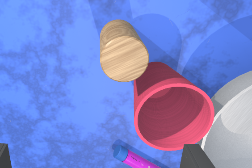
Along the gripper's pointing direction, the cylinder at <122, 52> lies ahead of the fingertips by 8.7 centimeters.
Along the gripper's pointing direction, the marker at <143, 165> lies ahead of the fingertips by 14.5 centimeters.
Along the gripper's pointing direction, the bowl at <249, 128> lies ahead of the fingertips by 15.7 centimeters.
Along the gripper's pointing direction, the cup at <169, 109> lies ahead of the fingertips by 13.2 centimeters.
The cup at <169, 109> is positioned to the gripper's right.
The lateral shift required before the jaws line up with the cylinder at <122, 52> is 2.1 centimeters right.
